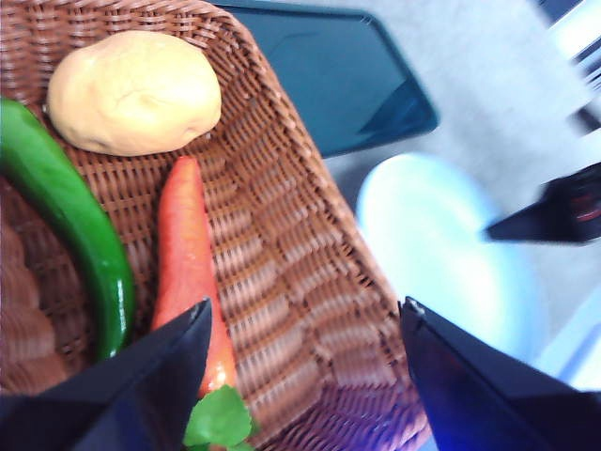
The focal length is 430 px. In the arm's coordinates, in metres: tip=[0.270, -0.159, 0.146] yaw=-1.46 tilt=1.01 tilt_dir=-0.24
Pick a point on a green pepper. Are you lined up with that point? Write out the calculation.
Green pepper: pixel (65, 208)
Going straight down, the gripper lands at: (191, 388)
Offset right in the picture ≈ -0.081 m
Offset up in the picture ≈ 0.069 m
Picture right, in the arm's axes = (cos(yaw), sin(yaw)) = (cos(-1.46), sin(-1.46)) = (0.111, -0.994)
Picture up, in the arm's axes = (-sin(yaw), cos(yaw)) = (0.994, 0.111)
Move = offset right × picture right + offset up × picture up = -0.081 × (0.111, -0.994) + 0.069 × (0.994, 0.111) = (0.060, 0.088) m
Goal = tip + move = (0.270, -0.159) + (0.060, 0.088) = (0.330, -0.071) m
Distance to move = √(0.060² + 0.088²) = 0.107 m
Lined up (within 0.02 m)? 0.107 ≥ 0.02, so no
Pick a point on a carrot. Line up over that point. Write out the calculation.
Carrot: pixel (188, 255)
Going straight down, the gripper lands at: (191, 388)
Offset right in the picture ≈ -0.019 m
Offset up in the picture ≈ 0.061 m
Picture right, in the arm's axes = (cos(yaw), sin(yaw)) = (cos(-1.46), sin(-1.46)) = (0.111, -0.994)
Picture up, in the arm's axes = (-sin(yaw), cos(yaw)) = (0.994, 0.111)
Move = offset right × picture right + offset up × picture up = -0.019 × (0.111, -0.994) + 0.061 × (0.994, 0.111) = (0.059, 0.026) m
Goal = tip + move = (0.270, -0.159) + (0.059, 0.026) = (0.329, -0.133) m
Distance to move = √(0.059² + 0.026²) = 0.064 m
Lined up already (within 0.02 m)? 0.064 ≥ 0.02, so no
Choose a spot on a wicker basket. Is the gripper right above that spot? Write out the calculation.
Wicker basket: pixel (282, 235)
Going straight down, the gripper lands at: (191, 388)
Offset right in the picture ≈ 0.041 m
Offset up in the picture ≈ 0.096 m
Picture right, in the arm's axes = (cos(yaw), sin(yaw)) = (cos(-1.46), sin(-1.46)) = (0.111, -0.994)
Picture up, in the arm's axes = (-sin(yaw), cos(yaw)) = (0.994, 0.111)
Move = offset right × picture right + offset up × picture up = 0.041 × (0.111, -0.994) + 0.096 × (0.994, 0.111) = (0.100, -0.030) m
Goal = tip + move = (0.270, -0.159) + (0.100, -0.030) = (0.370, -0.189) m
Distance to move = √(0.100² + (-0.030)²) = 0.104 m
Lined up (within 0.02 m)? 0.104 ≥ 0.02, so no
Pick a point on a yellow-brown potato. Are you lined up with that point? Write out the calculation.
Yellow-brown potato: pixel (133, 90)
Going straight down, the gripper lands at: (191, 388)
Offset right in the picture ≈ -0.067 m
Offset up in the picture ≈ 0.127 m
Picture right, in the arm's axes = (cos(yaw), sin(yaw)) = (cos(-1.46), sin(-1.46)) = (0.111, -0.994)
Picture up, in the arm's axes = (-sin(yaw), cos(yaw)) = (0.994, 0.111)
Move = offset right × picture right + offset up × picture up = -0.067 × (0.111, -0.994) + 0.127 × (0.994, 0.111) = (0.119, 0.081) m
Goal = tip + move = (0.270, -0.159) + (0.119, 0.081) = (0.389, -0.078) m
Distance to move = √(0.119² + 0.081²) = 0.144 m
Lined up (within 0.02 m)? 0.144 ≥ 0.02, so no
